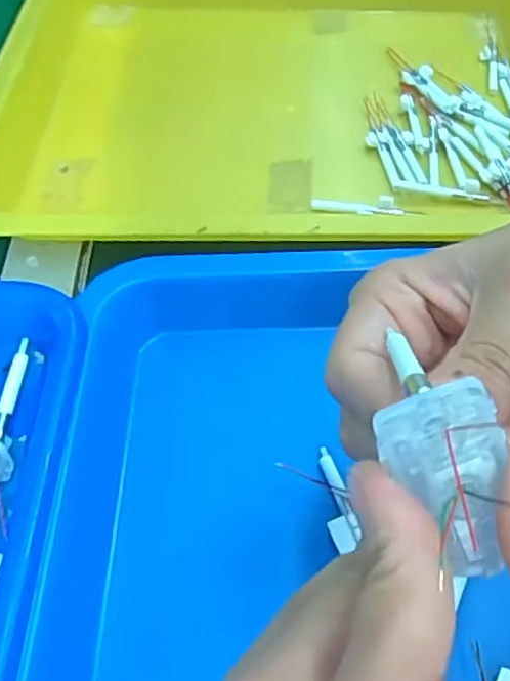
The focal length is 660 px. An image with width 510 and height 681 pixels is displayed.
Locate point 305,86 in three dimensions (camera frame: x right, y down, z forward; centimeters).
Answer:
(3.5, -16.4, 42.5)

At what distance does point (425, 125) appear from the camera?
1.263 feet

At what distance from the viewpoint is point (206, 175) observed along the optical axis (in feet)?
1.293

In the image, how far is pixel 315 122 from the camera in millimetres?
402

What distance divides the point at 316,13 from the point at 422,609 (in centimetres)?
45.9

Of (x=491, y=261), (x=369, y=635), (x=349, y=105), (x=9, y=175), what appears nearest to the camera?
(x=369, y=635)

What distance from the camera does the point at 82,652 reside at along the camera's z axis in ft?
0.930

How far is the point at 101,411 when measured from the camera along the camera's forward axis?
0.311 m

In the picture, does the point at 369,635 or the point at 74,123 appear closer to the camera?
the point at 369,635

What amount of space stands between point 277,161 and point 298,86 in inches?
2.79

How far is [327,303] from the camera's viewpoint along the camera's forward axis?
306 millimetres

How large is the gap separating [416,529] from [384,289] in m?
0.091

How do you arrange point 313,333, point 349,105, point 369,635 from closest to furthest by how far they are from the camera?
point 369,635, point 313,333, point 349,105

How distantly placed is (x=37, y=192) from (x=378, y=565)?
1.069ft

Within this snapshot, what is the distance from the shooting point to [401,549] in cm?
9.7

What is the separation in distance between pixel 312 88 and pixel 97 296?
0.213m

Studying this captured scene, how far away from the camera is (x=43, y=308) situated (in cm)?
30.3

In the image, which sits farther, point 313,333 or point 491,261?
point 313,333

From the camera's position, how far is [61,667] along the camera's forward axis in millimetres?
279

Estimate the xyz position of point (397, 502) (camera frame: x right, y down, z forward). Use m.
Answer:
(0.023, 0.026, 0.103)

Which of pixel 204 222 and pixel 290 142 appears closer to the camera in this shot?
pixel 204 222

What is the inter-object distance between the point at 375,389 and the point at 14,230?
0.231 metres

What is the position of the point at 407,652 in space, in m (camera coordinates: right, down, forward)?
(0.021, 0.042, 0.086)
